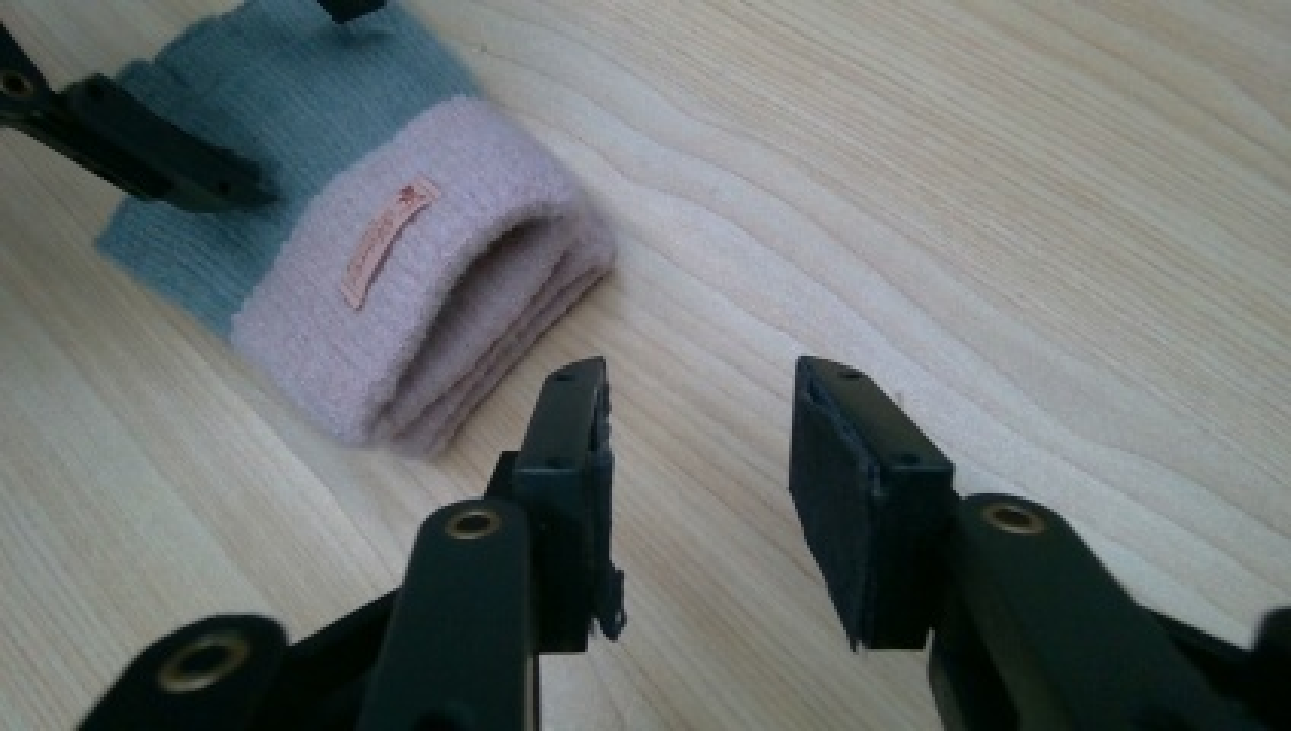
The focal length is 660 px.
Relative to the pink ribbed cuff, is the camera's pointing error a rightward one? Yes
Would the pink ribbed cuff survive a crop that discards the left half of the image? No
